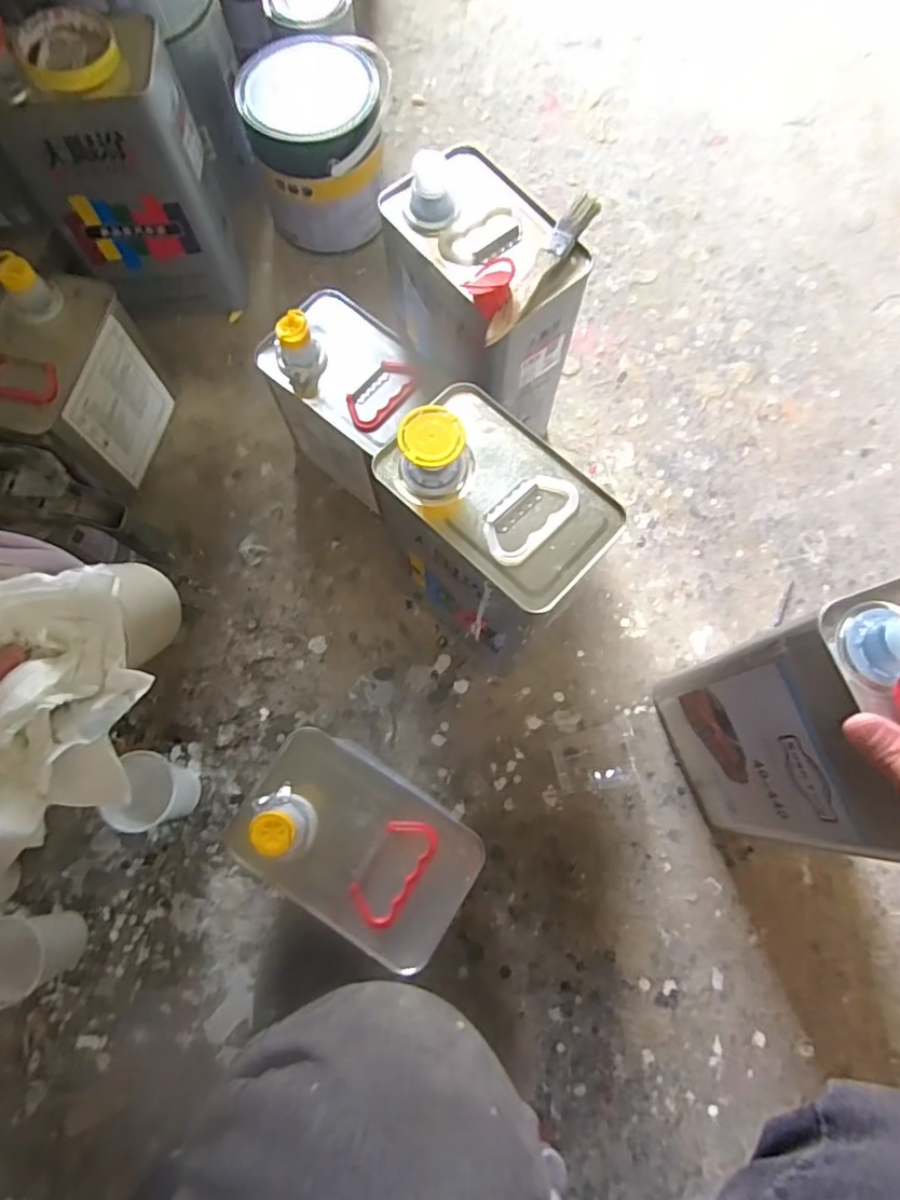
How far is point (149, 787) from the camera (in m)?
0.566
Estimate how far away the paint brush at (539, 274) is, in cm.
49.2
